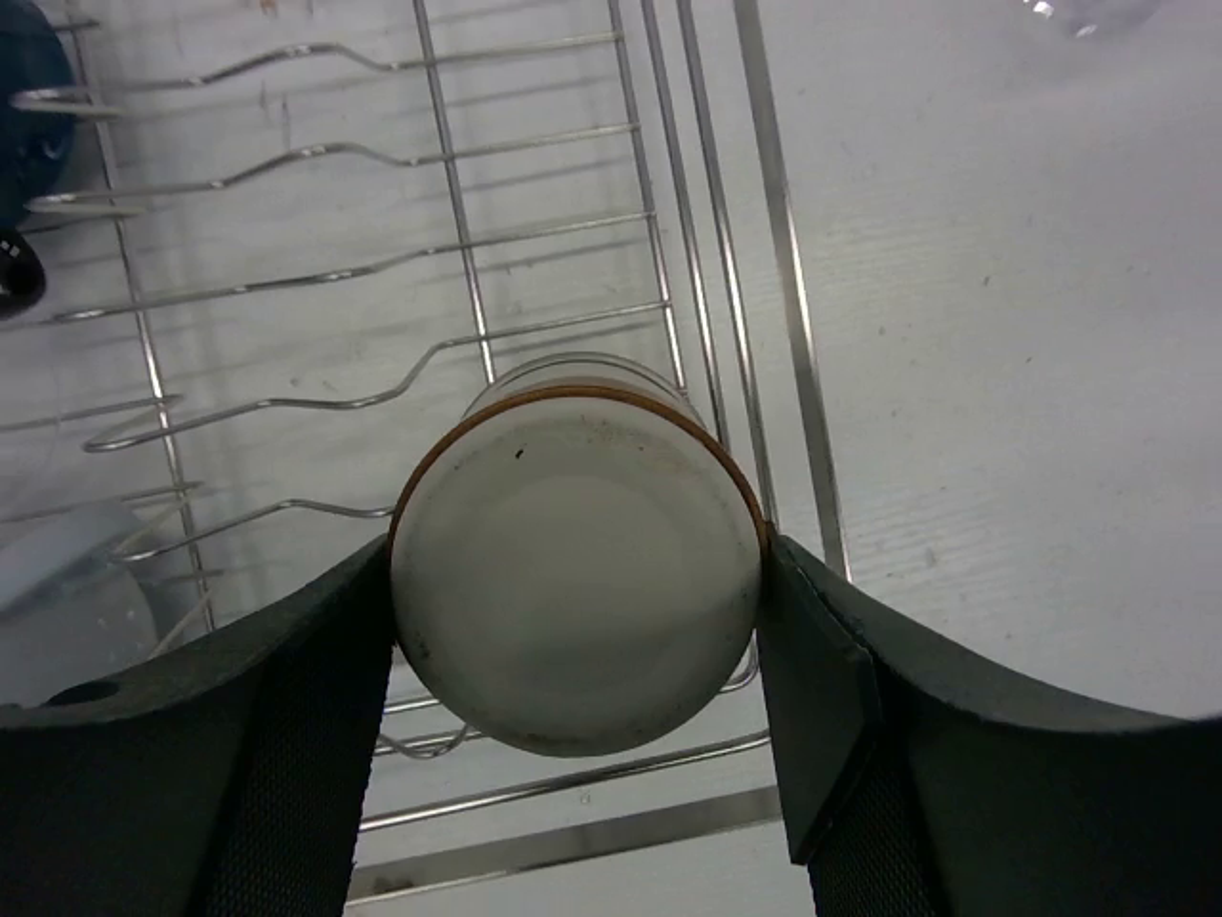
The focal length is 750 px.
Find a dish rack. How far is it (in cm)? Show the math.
Position in the image: (163, 421)
Edge pixels: (42, 334), (729, 230)
Size in pixels = √((729 - 42)² + (334 - 230)²) = 695 px
True size ≈ 25.0 cm
Depth = focal length · true size / size in pixels = 750 · 25.0 / 695 = 27.0 cm
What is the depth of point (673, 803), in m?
0.28
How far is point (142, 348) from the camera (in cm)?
26.6
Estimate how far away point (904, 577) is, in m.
0.28
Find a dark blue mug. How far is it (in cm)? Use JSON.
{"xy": [35, 142], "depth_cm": 22.2}
